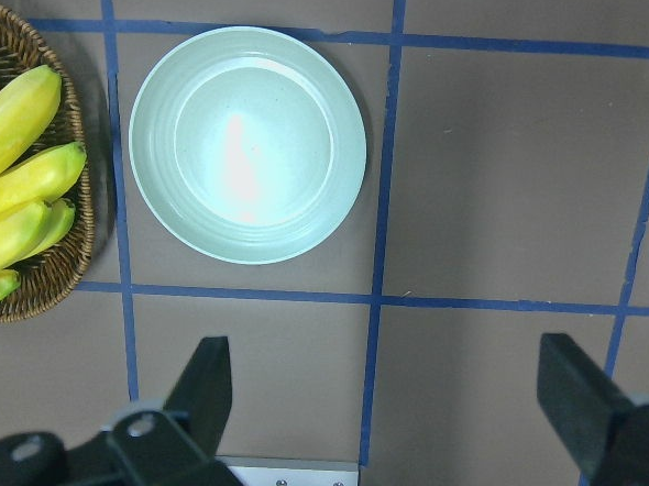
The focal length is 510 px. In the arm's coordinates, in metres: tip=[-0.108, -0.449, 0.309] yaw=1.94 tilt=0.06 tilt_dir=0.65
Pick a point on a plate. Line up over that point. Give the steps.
Plate: at (248, 151)
Going straight down, the gripper lands at: (361, 177)
Error right in the image: about -0.098 m
Error up in the image: about 0.023 m
Image right, in the arm's axes = (cos(yaw), sin(yaw)) = (cos(1.94), sin(1.94)) = (-0.361, 0.933)
Image up, in the arm's axes = (-sin(yaw), cos(yaw)) = (-0.933, -0.361)
Move = error right * image right + error up * image up = -0.098 * (-0.361, 0.933) + 0.023 * (-0.933, -0.361) = (0.014, -0.100) m
New position = tip + move = (-0.108, -0.449) + (0.014, -0.100) = (-0.094, -0.549) m
Distance to move = sqrt(0.014^2 + (-0.100)^2) = 0.101 m
Lined up before moving (within 0.02 m)? 0.101 >= 0.02, so no
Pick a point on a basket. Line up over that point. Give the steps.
Basket: at (15, 48)
Going straight down, the gripper lands at: (361, 177)
Error right in the image: about -0.280 m
Error up in the image: about 0.111 m
Image right, in the arm's axes = (cos(yaw), sin(yaw)) = (cos(1.94), sin(1.94)) = (-0.361, 0.933)
Image up, in the arm's axes = (-sin(yaw), cos(yaw)) = (-0.933, -0.361)
Move = error right * image right + error up * image up = -0.280 * (-0.361, 0.933) + 0.111 * (-0.933, -0.361) = (-0.002, -0.301) m
New position = tip + move = (-0.108, -0.449) + (-0.002, -0.301) = (-0.110, -0.750) m
Distance to move = sqrt((-0.002)^2 + (-0.301)^2) = 0.301 m
Lined up before moving (within 0.02 m)? 0.301 >= 0.02, so no
